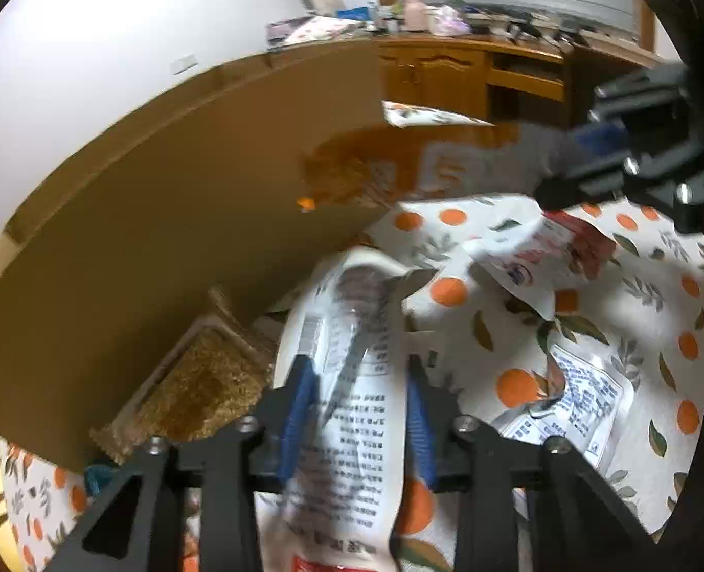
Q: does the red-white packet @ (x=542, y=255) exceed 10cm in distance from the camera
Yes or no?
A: Yes
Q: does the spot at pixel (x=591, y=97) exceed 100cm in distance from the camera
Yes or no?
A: No
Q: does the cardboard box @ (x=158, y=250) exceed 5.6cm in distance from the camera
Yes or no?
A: Yes
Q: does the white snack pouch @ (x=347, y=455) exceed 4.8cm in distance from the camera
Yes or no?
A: Yes
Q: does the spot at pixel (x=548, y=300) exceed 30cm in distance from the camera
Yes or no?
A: No
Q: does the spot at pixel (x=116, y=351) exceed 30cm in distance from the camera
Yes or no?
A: No
